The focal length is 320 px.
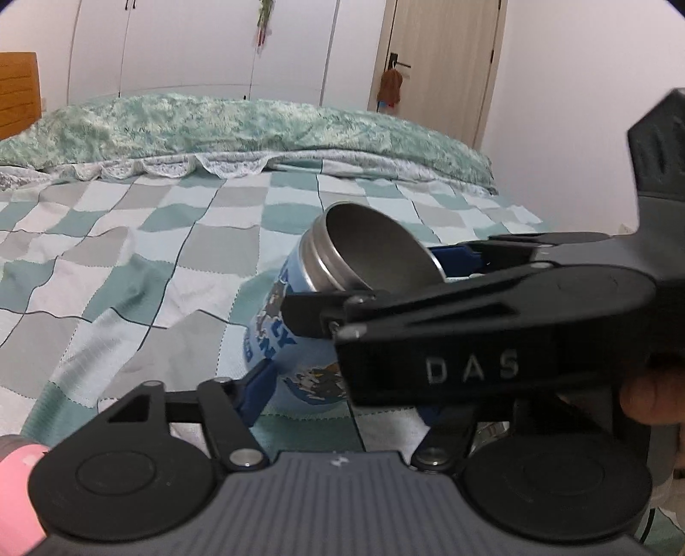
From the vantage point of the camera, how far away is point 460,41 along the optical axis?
157.1cm

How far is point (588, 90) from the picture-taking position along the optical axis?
1.092m

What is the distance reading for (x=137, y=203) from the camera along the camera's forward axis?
1.498 feet

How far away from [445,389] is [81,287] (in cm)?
36.6

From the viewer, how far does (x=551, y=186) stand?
149.4cm

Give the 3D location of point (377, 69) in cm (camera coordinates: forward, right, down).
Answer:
(160.6, 19.3, -128.9)

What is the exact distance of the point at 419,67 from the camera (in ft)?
5.392

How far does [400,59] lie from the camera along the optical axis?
159.3 centimetres

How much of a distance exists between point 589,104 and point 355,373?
1.915 m

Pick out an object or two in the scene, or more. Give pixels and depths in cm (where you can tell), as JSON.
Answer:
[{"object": "door", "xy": [441, 64], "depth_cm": 164.9}, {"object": "pink cup", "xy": [17, 492]}, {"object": "green quilt", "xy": [257, 124], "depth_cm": 72.1}, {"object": "blue cartoon-printed steel cup", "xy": [296, 338]}, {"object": "checked bedspread", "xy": [129, 265], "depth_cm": 30.1}]

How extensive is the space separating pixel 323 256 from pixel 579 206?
69.17 inches

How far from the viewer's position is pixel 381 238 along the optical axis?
0.581 ft

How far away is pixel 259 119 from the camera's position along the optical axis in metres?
0.732

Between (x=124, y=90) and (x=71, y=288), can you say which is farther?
(x=124, y=90)

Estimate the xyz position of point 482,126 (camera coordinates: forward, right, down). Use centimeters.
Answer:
(194.4, 98.2, -112.9)

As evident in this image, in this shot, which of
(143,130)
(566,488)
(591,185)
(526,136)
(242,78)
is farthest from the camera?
(526,136)

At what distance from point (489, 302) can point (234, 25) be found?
2003mm

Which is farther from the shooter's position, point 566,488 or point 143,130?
point 143,130
